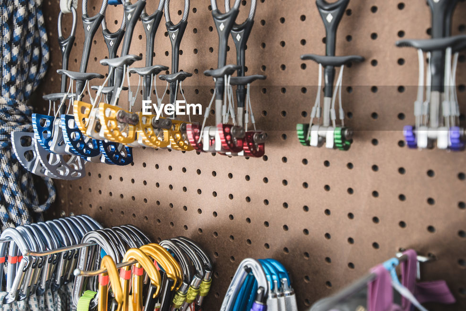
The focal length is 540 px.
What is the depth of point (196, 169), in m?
0.593
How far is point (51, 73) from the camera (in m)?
0.749
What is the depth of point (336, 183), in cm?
49.7
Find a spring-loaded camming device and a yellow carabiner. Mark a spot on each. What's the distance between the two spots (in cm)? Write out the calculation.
Spring-loaded camming device: at (440, 48), depth ≈ 39.9 cm
Yellow carabiner: at (164, 263), depth ≈ 51.4 cm
Gap in the image plane ≈ 28.7 cm
Depth gap = 51.4 - 39.9 = 11.5 cm
Straight-line distance = √(gap in the image plane² + depth gap²) = √(28.7² + 11.5²) = 30.9 cm
